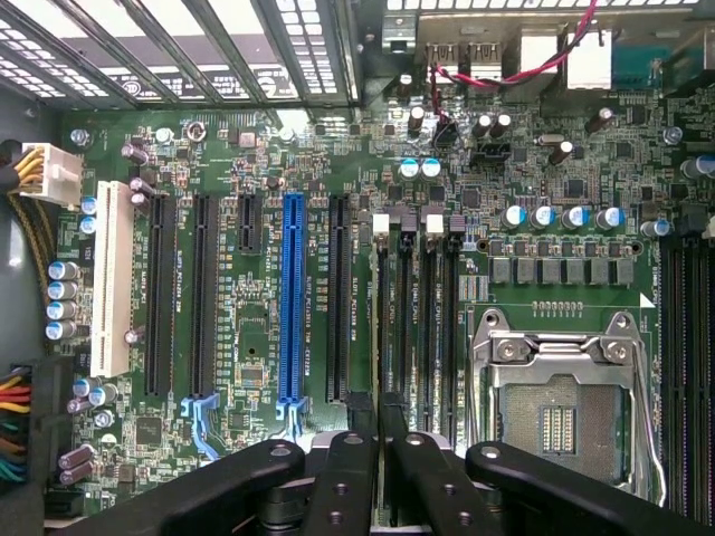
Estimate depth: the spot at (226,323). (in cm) 20.1 cm
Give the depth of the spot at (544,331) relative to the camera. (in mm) 192 mm
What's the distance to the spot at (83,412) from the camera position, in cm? 20.2 cm
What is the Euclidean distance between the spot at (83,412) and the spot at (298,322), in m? 0.112 m
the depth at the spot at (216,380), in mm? 200 mm
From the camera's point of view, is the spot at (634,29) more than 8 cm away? yes
